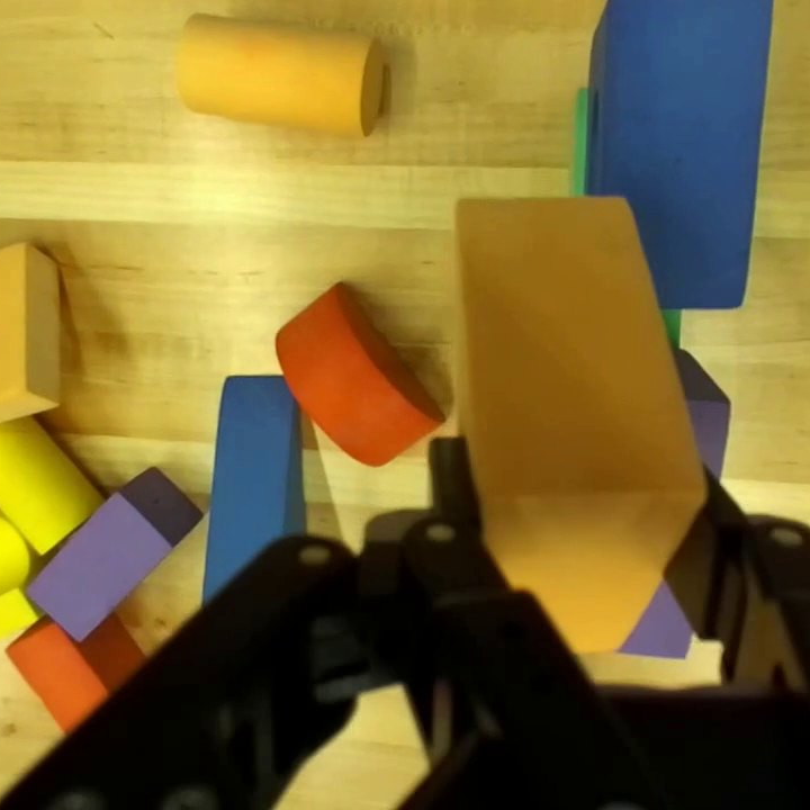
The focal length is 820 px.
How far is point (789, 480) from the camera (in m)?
0.362
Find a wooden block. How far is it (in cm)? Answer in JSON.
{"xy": [2, 288], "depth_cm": 36.2}
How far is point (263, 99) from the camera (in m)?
0.321
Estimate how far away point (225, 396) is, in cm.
38.4
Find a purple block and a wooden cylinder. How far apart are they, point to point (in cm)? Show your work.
Purple block: pixel (117, 547), depth: about 38.0 cm
Wooden cylinder: pixel (262, 71), depth: about 31.6 cm
Gap in the image plane: about 20.9 cm
Depth gap = 38.0 - 31.6 = 6.4 cm
Total distance = sqrt(gap in the image plane^2 + depth gap^2) = sqrt(20.9^2 + 6.4^2) = 21.9 cm
